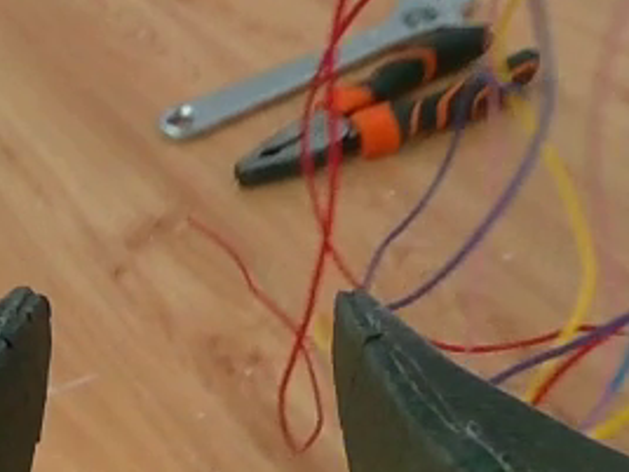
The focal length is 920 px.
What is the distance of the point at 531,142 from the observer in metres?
0.50

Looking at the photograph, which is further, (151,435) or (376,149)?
(376,149)

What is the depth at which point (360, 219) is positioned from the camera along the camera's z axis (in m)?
0.44

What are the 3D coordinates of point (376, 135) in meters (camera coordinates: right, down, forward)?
(0.031, -0.052, 0.471)

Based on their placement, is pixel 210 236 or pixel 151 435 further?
pixel 210 236

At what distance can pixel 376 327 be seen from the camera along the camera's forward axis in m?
0.13

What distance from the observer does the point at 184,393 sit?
1.163ft

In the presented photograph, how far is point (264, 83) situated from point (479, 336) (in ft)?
0.68

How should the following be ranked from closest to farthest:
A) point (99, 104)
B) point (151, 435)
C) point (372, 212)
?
point (151, 435) < point (372, 212) < point (99, 104)

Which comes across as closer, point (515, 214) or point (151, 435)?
point (151, 435)

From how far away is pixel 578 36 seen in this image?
0.59 meters

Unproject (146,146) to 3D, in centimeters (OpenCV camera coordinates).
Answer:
(-9.0, -4.8, 47.9)

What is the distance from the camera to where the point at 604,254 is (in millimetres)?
430

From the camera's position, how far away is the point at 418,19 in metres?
0.58

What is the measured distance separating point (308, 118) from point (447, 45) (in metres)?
0.11

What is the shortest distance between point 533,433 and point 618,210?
15.21 inches

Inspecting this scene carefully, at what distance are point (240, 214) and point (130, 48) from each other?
0.18m

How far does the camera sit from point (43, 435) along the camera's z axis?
33.4cm

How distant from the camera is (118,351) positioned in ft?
1.21

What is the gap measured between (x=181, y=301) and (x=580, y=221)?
0.632 feet

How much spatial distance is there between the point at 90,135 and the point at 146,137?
0.03m

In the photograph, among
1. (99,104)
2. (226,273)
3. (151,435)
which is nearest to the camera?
(151,435)

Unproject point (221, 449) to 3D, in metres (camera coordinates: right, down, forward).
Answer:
(-0.034, 0.078, 0.335)
